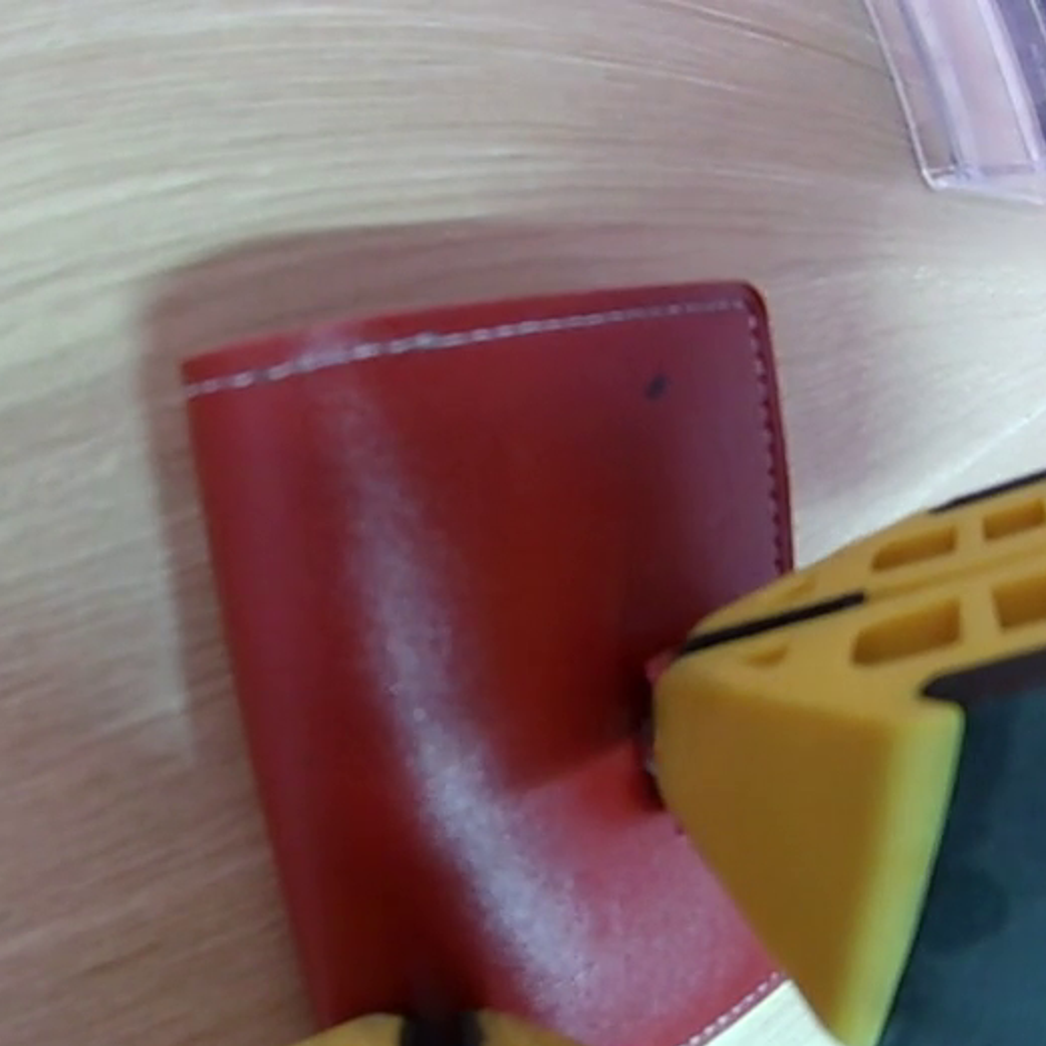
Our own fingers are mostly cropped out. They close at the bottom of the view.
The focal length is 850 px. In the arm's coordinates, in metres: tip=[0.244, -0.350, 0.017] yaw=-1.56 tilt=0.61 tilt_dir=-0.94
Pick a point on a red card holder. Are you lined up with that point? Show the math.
Red card holder: pixel (472, 510)
Going straight down, the gripper lands at: (394, 996)
Error right in the picture ≈ 0.003 m
Error up in the picture ≈ 0.060 m
Picture right, in the arm's axes = (cos(yaw), sin(yaw)) = (cos(-1.56), sin(-1.56)) = (0.011, -1.000)
Picture up, in the arm's axes = (-sin(yaw), cos(yaw)) = (1.000, 0.011)
Move = error right * picture right + error up * picture up = 0.003 * (0.011, -1.000) + 0.060 * (1.000, 0.011) = (0.060, -0.002) m
New position = tip + move = (0.244, -0.350) + (0.060, -0.002) = (0.304, -0.352) m
Length of the move = sqrt(0.060^2 + (-0.002)^2) = 0.060 m
Lined up (within 0.02 m)? 0.060 >= 0.02, so no
